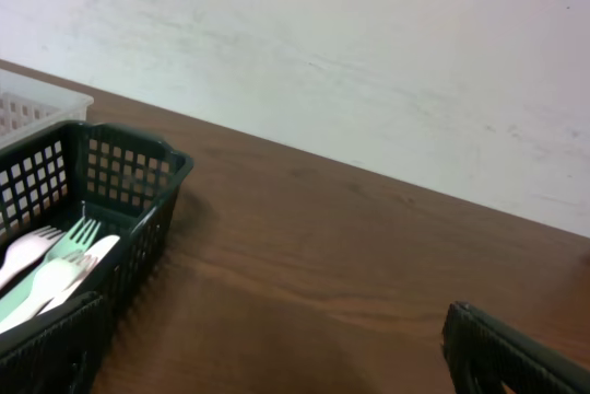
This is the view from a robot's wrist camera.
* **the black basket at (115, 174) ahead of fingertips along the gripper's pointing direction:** 24.7 cm.
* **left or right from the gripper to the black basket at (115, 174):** Left.
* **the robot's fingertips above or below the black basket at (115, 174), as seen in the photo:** Below.
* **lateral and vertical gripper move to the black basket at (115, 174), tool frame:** Left: 15.6 cm, then down: 5.3 cm.
